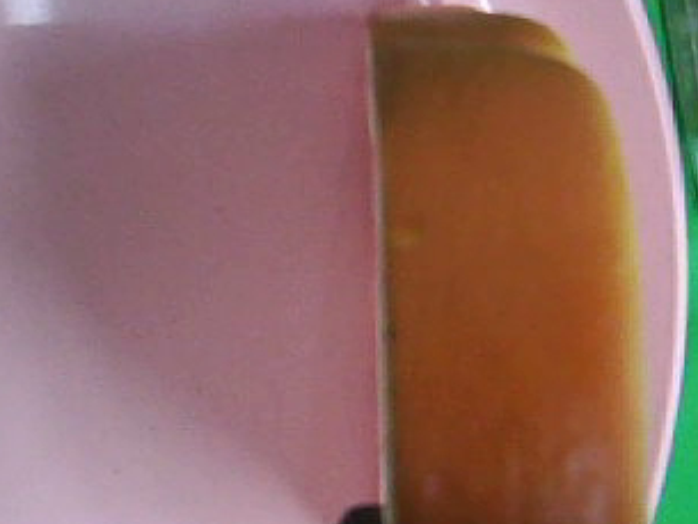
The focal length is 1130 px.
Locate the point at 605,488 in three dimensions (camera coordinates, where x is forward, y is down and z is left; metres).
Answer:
(0.073, 0.015, -0.017)

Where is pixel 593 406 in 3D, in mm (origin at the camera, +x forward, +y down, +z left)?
(73, 10, -16)

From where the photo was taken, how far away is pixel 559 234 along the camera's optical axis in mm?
74

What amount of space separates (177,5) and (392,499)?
0.384ft

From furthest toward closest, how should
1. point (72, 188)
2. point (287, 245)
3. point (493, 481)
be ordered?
point (287, 245) > point (72, 188) > point (493, 481)

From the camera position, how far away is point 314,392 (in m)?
0.199

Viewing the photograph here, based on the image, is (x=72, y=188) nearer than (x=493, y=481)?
No

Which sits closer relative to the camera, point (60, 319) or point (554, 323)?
point (554, 323)

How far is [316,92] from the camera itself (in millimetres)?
189

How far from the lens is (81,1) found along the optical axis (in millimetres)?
165

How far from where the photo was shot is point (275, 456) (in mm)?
197

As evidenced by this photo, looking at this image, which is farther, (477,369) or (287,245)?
(287,245)

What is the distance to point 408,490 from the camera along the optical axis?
73mm

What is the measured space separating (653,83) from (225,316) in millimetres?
89

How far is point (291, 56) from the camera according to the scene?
18.5cm

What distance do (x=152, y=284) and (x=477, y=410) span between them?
0.370ft

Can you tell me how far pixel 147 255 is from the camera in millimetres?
177

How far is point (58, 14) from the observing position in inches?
6.44

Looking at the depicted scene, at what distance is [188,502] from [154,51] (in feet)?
0.236

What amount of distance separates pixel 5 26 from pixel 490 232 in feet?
0.347

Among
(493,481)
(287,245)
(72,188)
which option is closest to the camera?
(493,481)

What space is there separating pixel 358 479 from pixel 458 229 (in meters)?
0.140

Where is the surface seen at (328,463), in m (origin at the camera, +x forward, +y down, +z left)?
(0.203, 0.036, 0.004)
